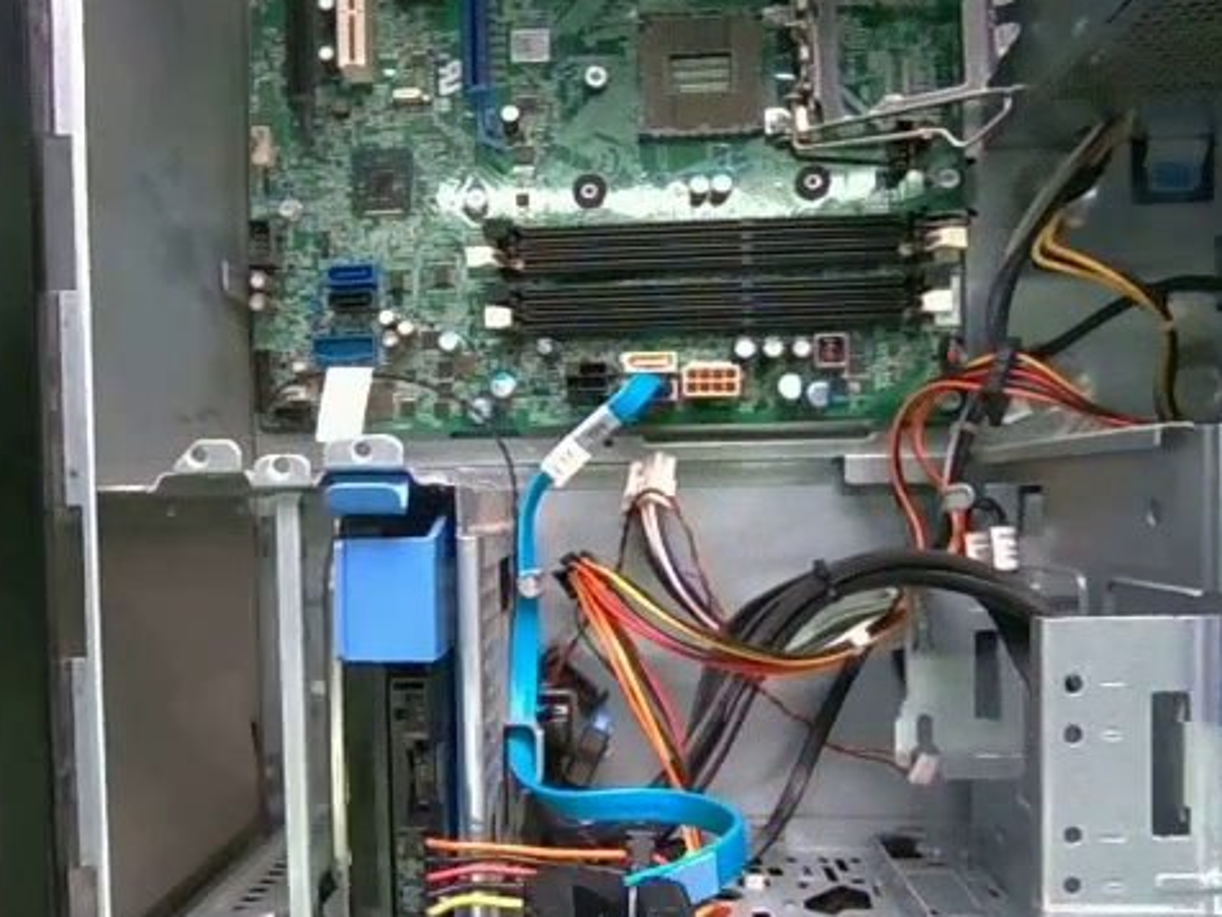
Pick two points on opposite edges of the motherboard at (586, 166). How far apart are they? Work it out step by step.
Real span ≈ 24.3 cm
Edges: (252, 166), (966, 166)
Span in the image = 966 - 252 = 714 px
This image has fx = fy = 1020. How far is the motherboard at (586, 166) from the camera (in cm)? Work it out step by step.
Distance = focal length × real span / span in the image = 1020 × 24.3 / 714 = 34.7 cm
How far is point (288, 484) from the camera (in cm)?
21.4
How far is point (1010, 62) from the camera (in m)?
0.307
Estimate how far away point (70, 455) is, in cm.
21.0
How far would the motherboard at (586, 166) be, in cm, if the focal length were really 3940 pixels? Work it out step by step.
Distance = focal length × real span / span in the image = 3940 × 24.3 / 714 = 134.1 cm
